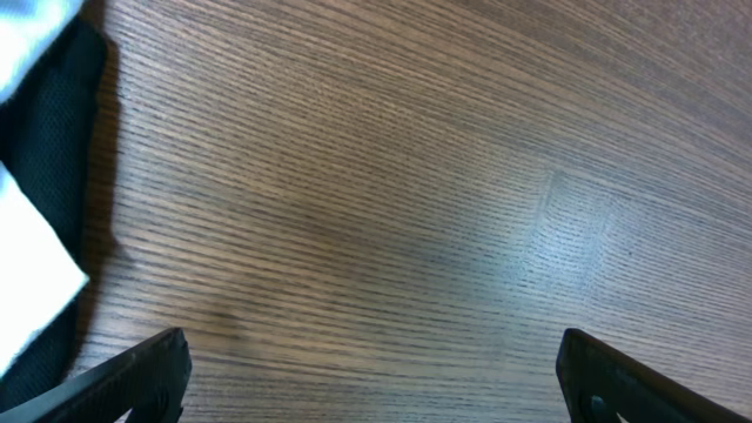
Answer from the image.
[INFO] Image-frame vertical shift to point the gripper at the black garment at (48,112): Up
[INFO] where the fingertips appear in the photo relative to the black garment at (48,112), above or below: Below
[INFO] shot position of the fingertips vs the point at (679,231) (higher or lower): Lower
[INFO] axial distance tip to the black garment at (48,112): 0.02 m
